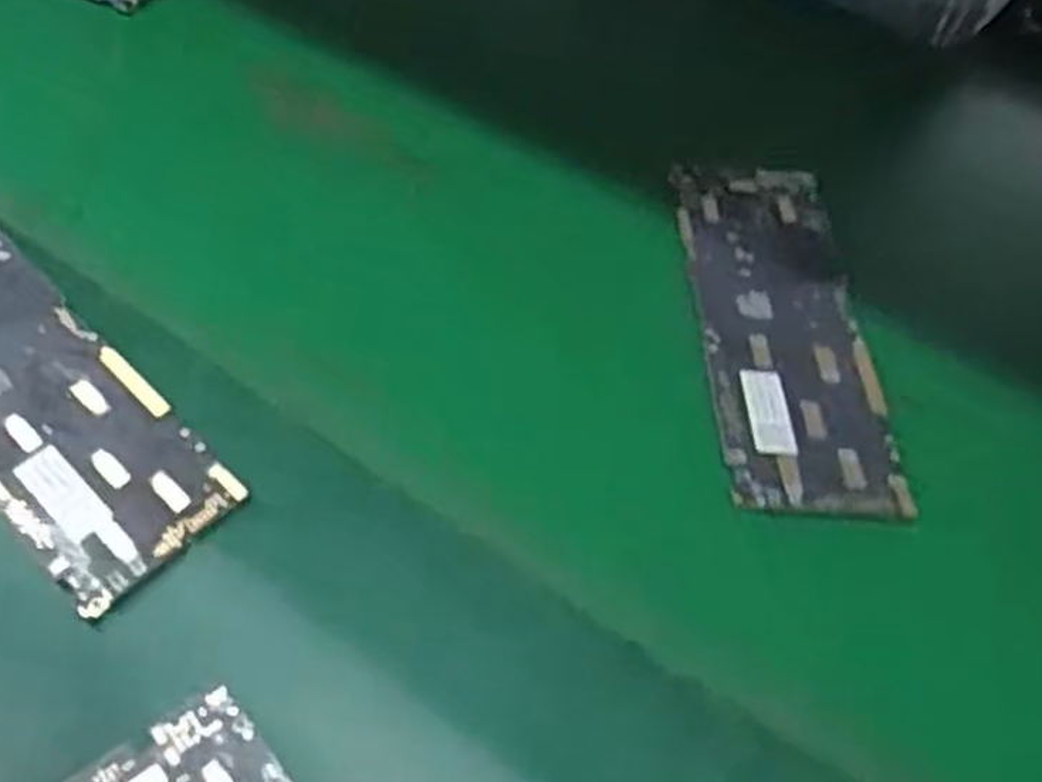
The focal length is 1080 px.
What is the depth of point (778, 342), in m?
0.294
